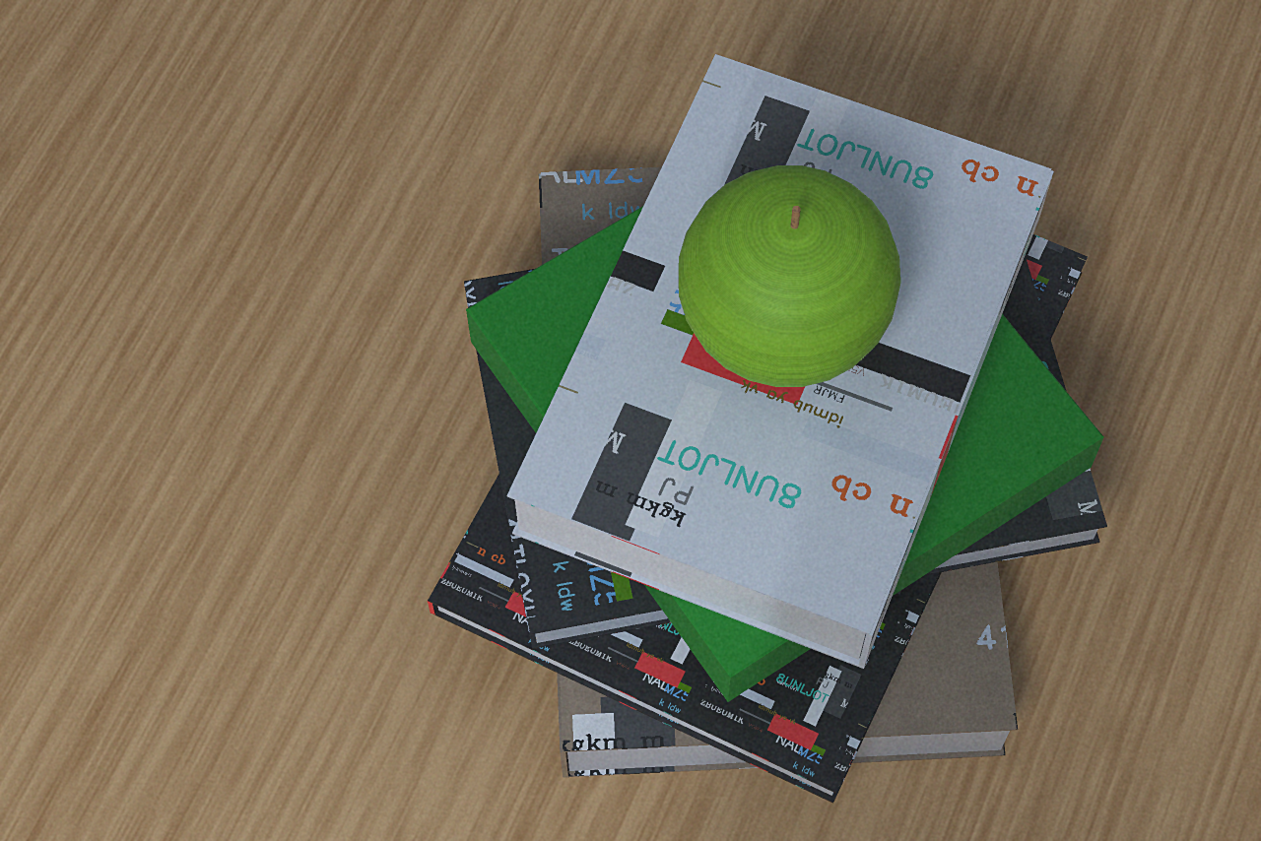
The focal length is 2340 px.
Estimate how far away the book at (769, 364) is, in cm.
83.2
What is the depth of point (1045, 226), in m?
0.941
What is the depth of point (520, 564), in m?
0.815
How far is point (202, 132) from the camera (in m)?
0.962
